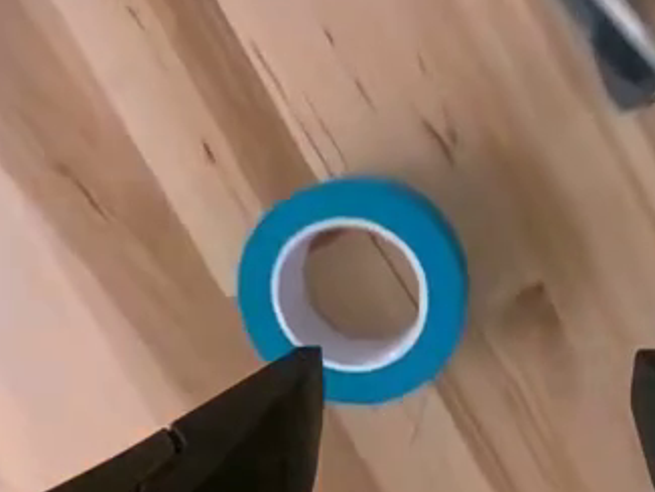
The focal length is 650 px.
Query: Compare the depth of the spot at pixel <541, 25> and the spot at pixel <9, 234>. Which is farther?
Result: the spot at pixel <9, 234>
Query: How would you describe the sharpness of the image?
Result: Soft and slightly blurry
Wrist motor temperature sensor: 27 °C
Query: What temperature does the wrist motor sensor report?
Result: The wrist motor sensor reports a temperature of 27 °C.
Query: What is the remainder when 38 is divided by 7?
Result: Three
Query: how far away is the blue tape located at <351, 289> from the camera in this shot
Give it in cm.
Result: approx. 20.2 cm
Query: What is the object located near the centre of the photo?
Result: A roll of blue tape
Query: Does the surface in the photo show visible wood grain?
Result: Yes, it does
